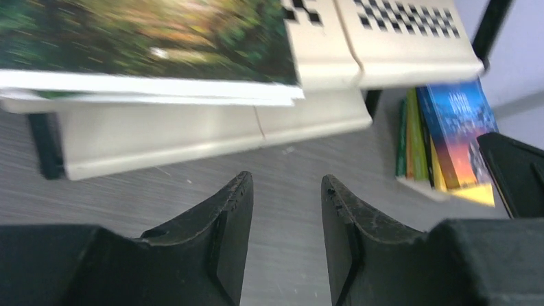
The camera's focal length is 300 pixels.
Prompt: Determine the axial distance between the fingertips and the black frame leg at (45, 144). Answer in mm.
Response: 95 mm

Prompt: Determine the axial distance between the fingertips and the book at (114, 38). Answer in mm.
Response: 44 mm

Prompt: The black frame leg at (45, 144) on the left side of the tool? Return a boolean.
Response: True

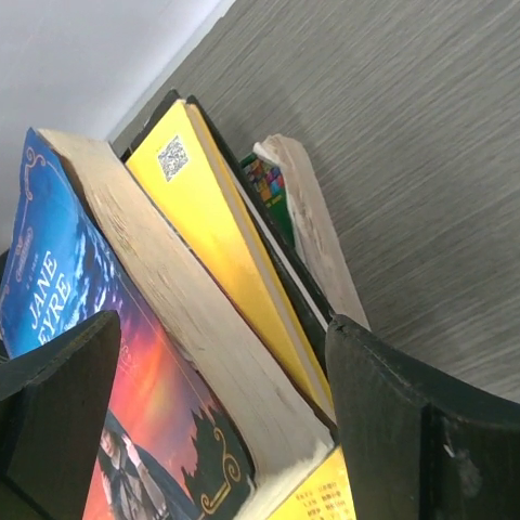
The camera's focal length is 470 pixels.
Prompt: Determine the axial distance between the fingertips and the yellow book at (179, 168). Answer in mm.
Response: 99 mm

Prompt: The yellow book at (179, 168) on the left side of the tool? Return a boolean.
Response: True

